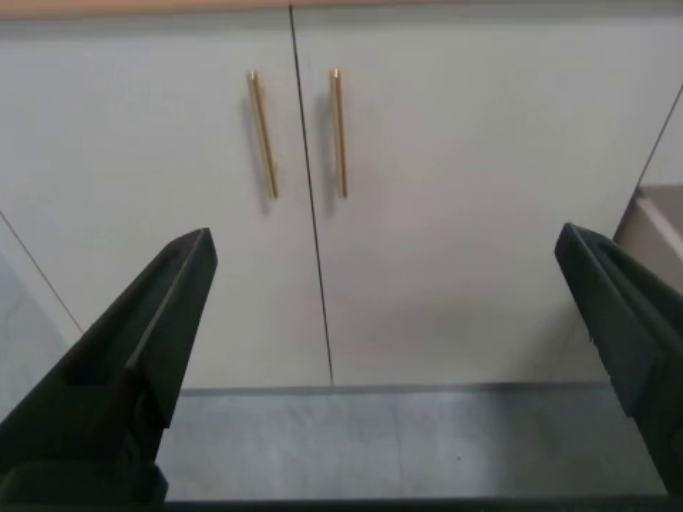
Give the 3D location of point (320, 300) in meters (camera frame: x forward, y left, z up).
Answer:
(0.713, 0.031, -0.070)

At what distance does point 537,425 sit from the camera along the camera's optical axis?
918 millimetres

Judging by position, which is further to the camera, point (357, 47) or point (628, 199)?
point (628, 199)

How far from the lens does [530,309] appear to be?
73.3cm

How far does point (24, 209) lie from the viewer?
583 millimetres

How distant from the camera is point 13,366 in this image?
2.164 feet

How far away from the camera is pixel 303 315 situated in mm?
737

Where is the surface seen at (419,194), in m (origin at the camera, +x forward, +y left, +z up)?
(0.573, -0.098, 0.077)

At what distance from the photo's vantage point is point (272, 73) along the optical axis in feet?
1.537

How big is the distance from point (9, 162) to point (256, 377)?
20.59 inches

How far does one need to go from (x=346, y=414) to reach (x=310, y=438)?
8.9 cm

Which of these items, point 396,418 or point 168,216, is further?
point 396,418

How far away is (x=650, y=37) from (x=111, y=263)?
0.703m

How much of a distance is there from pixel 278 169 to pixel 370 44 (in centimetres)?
17.8

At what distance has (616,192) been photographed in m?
0.573

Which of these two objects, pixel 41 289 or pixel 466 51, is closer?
pixel 466 51

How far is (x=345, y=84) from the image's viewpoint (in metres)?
0.477

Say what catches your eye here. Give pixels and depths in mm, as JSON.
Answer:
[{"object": "closed cabinet doors", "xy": [299, 214], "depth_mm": 596}]
